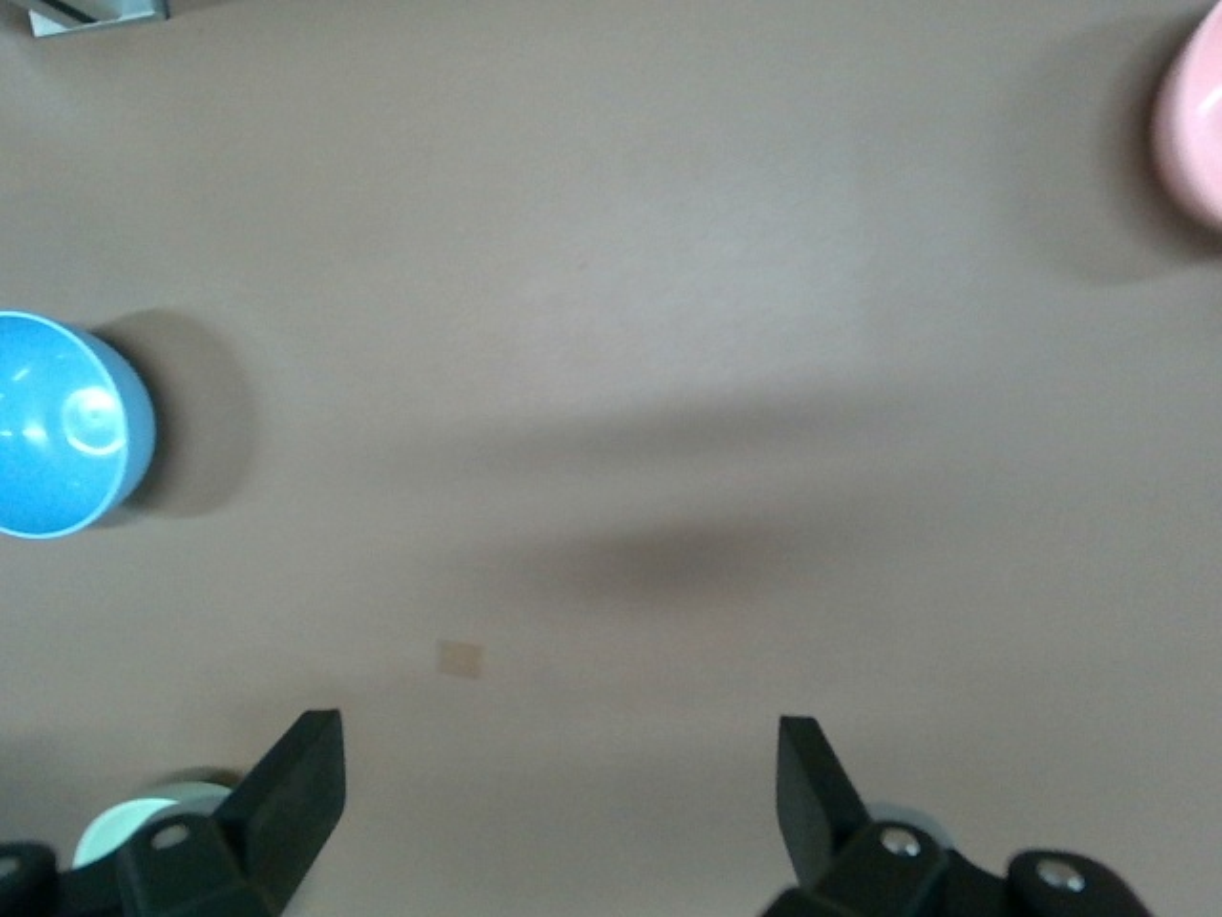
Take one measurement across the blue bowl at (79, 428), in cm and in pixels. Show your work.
Physical span ≈ 12.3 cm
Opposite edges: (78, 329), (78, 530)
Apparent span = 530 − 329 = 201 px
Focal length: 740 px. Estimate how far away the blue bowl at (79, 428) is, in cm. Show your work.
Distance = focal length × physical span / apparent span = 740 × 12.3 / 201 = 45.3 cm
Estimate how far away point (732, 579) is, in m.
0.455
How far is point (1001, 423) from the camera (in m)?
0.423
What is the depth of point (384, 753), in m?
0.501
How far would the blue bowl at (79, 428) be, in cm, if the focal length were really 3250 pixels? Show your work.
Distance = focal length × physical span / apparent span = 3250 × 12.3 / 201 = 198.9 cm
